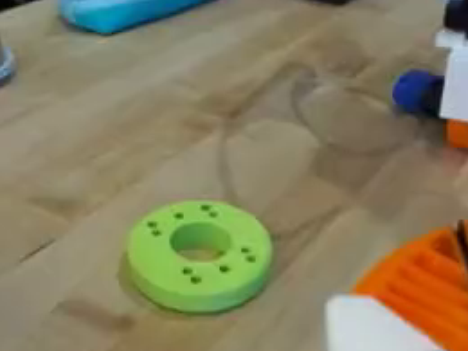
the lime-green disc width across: 8.6 cm
